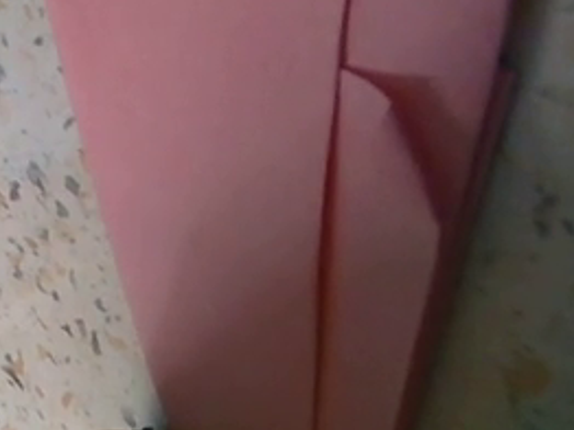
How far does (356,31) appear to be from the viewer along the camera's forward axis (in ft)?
0.203

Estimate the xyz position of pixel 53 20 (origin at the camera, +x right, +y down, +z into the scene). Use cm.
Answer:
(-2.2, -1.9, 8.0)

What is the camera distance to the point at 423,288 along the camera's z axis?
0.219 ft

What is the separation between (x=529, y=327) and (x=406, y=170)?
0.014 meters

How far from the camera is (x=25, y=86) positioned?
0.293 ft

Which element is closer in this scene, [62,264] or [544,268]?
[544,268]

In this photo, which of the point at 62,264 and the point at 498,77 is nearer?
the point at 498,77

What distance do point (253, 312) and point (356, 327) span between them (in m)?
0.010

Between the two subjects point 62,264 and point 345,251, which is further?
point 62,264

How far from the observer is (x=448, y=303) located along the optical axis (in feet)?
0.226

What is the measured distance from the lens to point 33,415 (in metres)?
0.108

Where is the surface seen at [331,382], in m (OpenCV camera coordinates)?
(0.003, 0.014, 0.074)

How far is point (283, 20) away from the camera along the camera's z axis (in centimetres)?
6.5

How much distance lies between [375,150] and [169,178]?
0.021 meters

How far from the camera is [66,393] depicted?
0.102 metres

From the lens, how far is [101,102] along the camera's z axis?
0.079m

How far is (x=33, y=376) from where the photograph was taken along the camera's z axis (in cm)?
10.5

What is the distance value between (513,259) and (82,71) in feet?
0.137

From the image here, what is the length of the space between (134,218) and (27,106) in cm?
2.0

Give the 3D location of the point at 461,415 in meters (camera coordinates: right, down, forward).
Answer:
(0.013, 0.016, 0.071)

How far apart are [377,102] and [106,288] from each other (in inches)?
1.66
